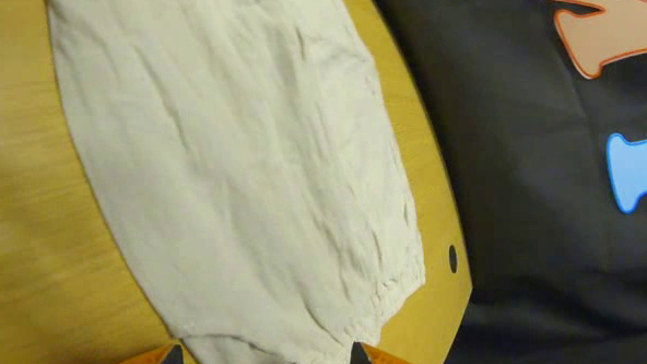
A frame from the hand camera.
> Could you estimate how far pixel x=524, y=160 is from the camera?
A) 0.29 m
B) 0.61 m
B
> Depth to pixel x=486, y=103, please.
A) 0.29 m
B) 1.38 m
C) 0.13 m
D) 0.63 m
D
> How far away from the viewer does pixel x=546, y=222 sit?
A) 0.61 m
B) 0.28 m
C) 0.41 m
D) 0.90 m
A
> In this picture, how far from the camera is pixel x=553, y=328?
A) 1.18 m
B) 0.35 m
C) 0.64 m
C
